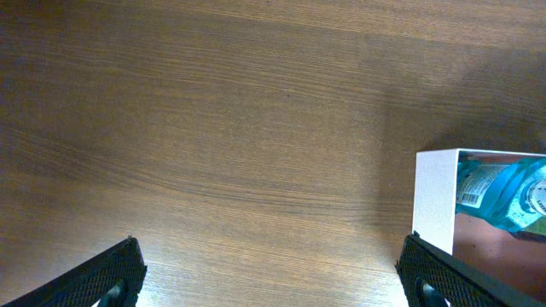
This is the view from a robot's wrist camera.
Robot, is the mouthwash bottle under 70 centimetres from your finger tips? Reply YES or NO. YES
